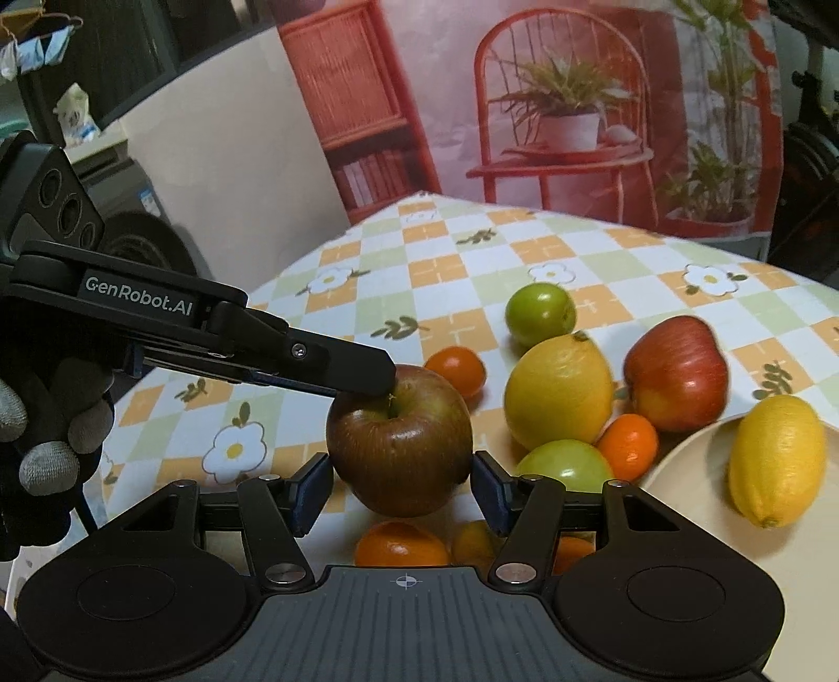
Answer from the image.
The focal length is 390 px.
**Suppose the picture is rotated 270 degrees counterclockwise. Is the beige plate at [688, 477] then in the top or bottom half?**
Bottom.

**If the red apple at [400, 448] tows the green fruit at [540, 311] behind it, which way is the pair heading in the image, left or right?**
Left.

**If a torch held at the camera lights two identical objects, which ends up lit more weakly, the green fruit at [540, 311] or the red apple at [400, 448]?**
The green fruit.

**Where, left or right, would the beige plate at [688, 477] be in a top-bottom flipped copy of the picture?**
Right.

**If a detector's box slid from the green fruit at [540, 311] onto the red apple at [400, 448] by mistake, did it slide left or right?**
Left.

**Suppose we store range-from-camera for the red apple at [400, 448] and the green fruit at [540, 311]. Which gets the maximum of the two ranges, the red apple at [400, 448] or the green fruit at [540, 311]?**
The green fruit.

